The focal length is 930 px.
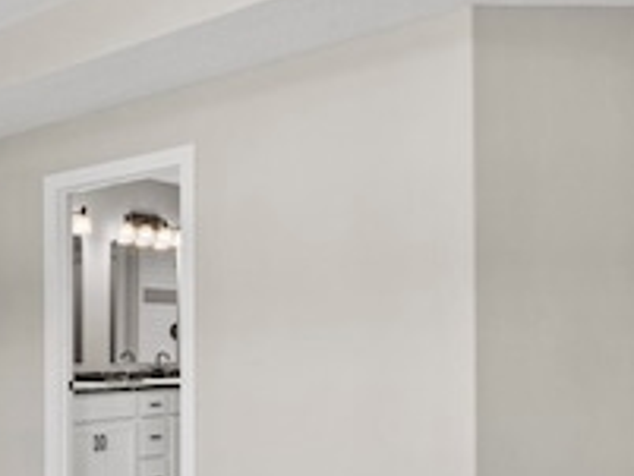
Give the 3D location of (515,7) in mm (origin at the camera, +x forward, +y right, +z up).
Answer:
(3727, 666, 805)

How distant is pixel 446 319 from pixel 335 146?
85cm

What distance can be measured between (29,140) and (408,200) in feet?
7.63

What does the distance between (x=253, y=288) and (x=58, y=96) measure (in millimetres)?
1330

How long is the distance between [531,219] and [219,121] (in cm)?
142

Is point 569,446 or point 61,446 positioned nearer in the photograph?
point 569,446

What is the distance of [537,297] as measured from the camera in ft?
12.0

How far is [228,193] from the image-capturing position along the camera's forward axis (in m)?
4.23

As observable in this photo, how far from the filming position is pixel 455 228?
144 inches

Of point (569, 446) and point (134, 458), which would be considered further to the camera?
point (134, 458)

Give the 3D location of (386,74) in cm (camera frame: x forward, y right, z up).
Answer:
(386, 23, 62)

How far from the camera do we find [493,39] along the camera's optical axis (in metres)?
3.70

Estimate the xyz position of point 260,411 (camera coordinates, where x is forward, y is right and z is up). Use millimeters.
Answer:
(4032, -251, -753)

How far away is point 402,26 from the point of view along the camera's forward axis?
3832mm

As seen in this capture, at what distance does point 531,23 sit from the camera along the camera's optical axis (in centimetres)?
374

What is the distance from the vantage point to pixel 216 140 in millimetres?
4283

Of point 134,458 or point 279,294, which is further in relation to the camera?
point 134,458

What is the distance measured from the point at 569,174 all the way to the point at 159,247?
3.87 metres

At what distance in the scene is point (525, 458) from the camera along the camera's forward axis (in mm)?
3580

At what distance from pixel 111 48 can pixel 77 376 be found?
2581 mm

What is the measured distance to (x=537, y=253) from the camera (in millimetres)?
3675
